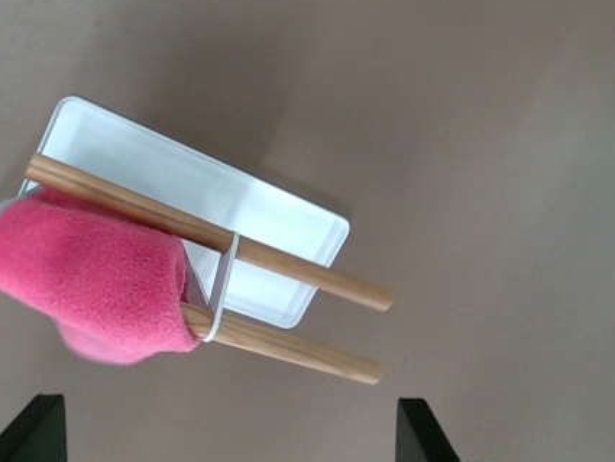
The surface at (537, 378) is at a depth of 61 cm.
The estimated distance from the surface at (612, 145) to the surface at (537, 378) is 25 cm.
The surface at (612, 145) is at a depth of 53 cm.
